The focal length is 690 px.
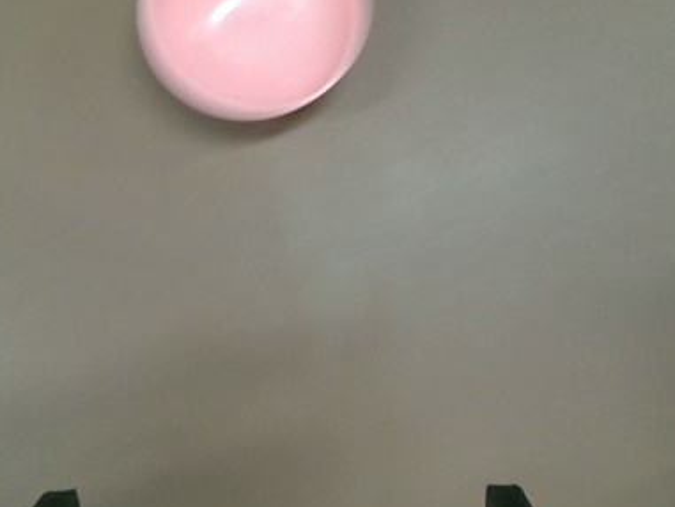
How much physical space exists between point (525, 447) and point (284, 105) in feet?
0.905

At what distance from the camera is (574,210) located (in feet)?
1.537

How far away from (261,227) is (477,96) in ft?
0.565

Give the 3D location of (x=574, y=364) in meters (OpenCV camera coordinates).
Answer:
(0.160, 0.075, 0.464)

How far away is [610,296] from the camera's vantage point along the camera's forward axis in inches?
18.37

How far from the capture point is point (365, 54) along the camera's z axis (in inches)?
18.42

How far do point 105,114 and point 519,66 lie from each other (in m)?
0.284

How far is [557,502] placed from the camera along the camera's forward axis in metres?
0.461

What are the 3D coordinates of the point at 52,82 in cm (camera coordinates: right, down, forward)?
(-19.4, -11.6, 46.1)

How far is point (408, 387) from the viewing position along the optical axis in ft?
1.513

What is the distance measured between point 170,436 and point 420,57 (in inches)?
12.08

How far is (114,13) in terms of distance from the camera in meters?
0.463

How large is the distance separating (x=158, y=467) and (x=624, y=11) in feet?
1.458

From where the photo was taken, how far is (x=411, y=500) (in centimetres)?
45.9

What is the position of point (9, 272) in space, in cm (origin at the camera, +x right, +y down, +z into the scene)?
(-22.0, 1.2, 45.7)

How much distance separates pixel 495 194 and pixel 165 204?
8.78 inches

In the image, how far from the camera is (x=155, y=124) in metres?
0.462

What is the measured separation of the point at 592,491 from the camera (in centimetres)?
46.2
